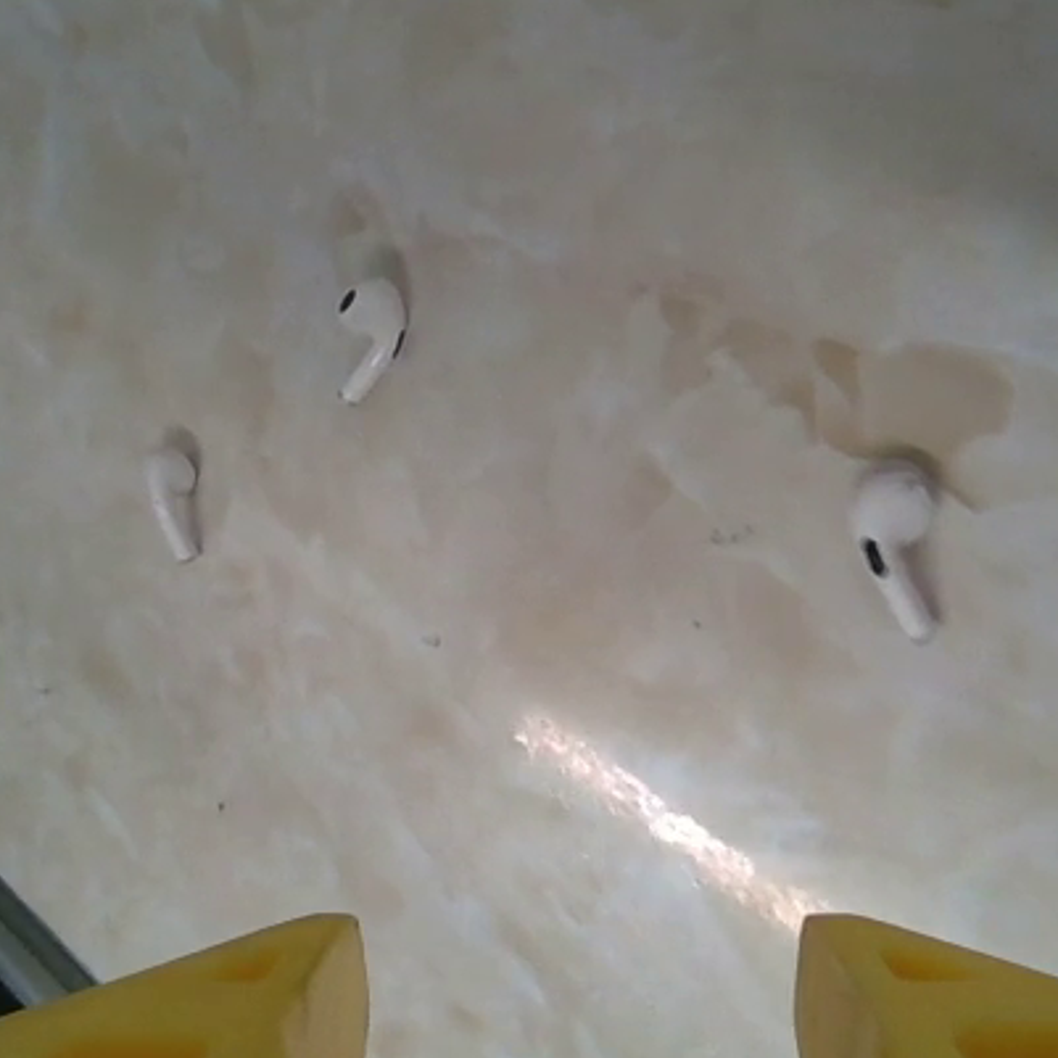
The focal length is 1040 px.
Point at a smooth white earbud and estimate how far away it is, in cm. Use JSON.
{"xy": [895, 502], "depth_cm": 20.1}
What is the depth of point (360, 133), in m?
0.26
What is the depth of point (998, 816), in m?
0.20
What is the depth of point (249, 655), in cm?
29.7
